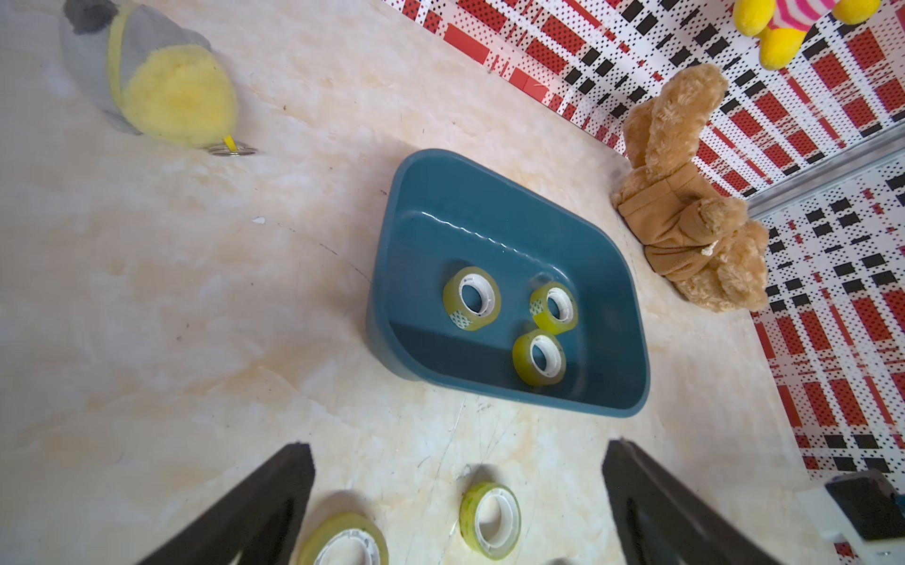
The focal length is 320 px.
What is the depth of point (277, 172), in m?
0.239
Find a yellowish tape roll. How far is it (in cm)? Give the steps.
Position in the image: (347, 526)
Opposite edges: (308, 538), (384, 538)
Apparent size = 384 − 308 = 76 px
Physical size ≈ 4.0 cm
Distance from the camera = focal length × physical size ÷ apparent size = 320 × 4.0 ÷ 76 = 16.8 cm
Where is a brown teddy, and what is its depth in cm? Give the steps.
Position in the image: (705, 246)
Opposite edges: (658, 96), (715, 311)
Apparent size = √((715 − 658)² + (311 − 96)²) = 222 px
Physical size ≈ 28.1 cm
Distance from the camera = focal length × physical size ÷ apparent size = 320 × 28.1 ÷ 222 = 40.5 cm
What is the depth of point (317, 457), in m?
0.190
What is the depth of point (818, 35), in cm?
43.4
